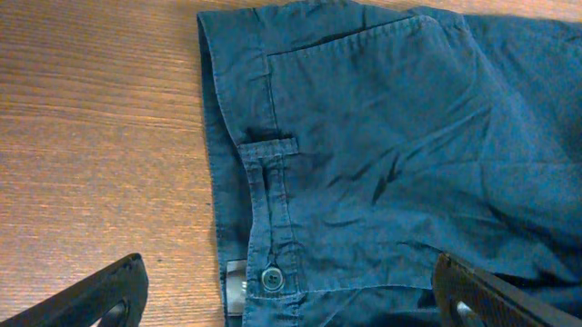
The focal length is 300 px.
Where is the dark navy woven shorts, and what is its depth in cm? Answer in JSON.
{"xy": [393, 117], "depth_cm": 24.8}
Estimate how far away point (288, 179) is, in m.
0.23
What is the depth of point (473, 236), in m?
0.25
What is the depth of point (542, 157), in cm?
27.3
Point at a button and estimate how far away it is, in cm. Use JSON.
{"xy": [271, 277], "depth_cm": 21.4}
